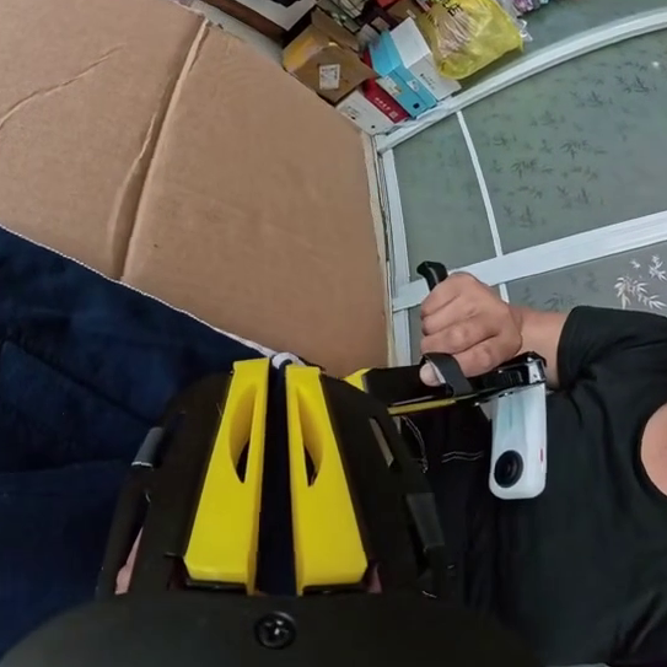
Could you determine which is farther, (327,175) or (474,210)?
(474,210)

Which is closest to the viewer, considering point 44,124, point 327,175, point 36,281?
point 36,281

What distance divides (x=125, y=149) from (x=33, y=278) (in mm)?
138

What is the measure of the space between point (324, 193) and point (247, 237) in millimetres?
143

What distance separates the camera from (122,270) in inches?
7.76

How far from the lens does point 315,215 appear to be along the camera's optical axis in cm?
36.3

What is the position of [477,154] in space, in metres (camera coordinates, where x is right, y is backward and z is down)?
(0.833, -1.748, -0.998)

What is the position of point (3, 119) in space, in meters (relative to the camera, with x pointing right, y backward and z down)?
(-0.224, -0.144, -0.165)

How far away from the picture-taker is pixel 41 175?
16.4 cm

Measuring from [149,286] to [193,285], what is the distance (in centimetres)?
3.5

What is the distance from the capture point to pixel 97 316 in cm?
16.0

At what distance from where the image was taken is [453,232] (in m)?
1.77

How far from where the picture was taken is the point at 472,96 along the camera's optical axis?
69.08 inches

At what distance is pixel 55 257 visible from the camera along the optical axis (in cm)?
14.9

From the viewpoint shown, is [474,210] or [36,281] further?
[474,210]

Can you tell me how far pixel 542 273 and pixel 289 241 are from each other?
146.7cm

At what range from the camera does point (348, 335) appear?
359 millimetres

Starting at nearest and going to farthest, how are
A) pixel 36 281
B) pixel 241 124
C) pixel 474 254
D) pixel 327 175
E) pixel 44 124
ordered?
pixel 36 281 → pixel 44 124 → pixel 241 124 → pixel 327 175 → pixel 474 254

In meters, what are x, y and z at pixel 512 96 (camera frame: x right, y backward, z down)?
(1.079, -1.613, -1.348)

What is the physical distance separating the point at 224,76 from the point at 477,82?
2.12 metres

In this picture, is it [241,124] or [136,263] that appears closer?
[136,263]

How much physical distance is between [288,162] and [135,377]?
287 millimetres

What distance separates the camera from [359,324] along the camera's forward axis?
1.236 feet
